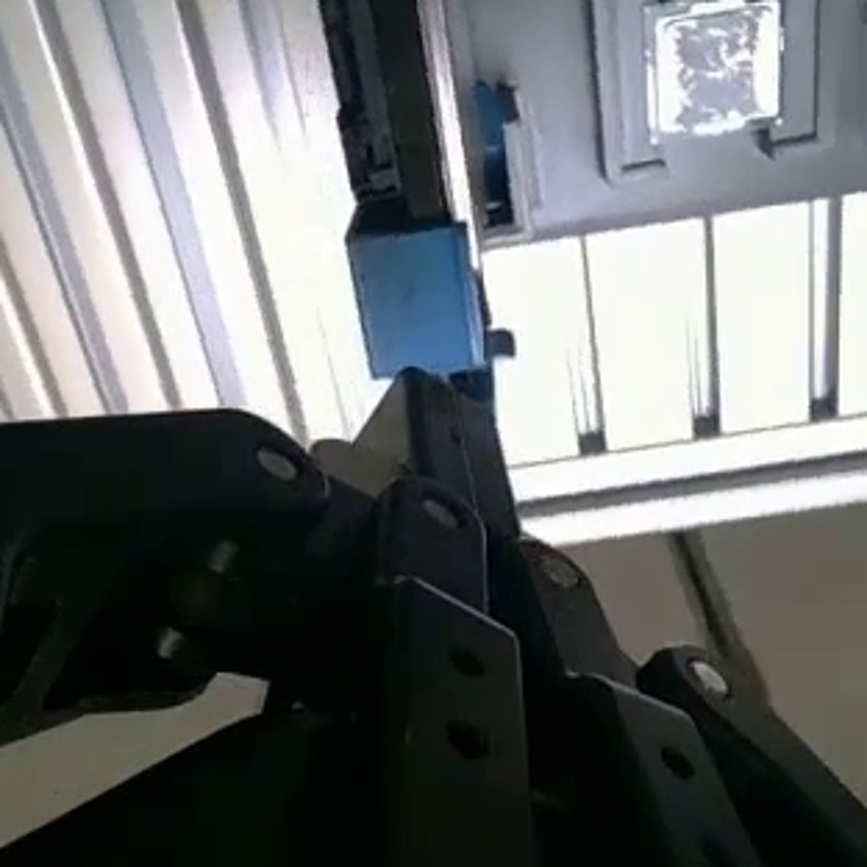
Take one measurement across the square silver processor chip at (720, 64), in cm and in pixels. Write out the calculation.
True size ≈ 3.5 cm
Edge pixels: (648, 68), (778, 61)
Size in pixels = √((778 - 648)² + (68 - 61)²) = 130 px
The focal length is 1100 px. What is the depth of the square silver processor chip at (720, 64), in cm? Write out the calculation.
Depth = focal length · true size / size in pixels = 1100 · 3.5 / 130 = 29.6 cm
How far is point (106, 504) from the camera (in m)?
0.092
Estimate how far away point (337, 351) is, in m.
0.362
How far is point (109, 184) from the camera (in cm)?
33.4
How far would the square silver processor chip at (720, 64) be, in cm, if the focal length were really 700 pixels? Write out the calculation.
Depth = focal length · true size / size in pixels = 700 · 3.5 / 130 = 18.8 cm
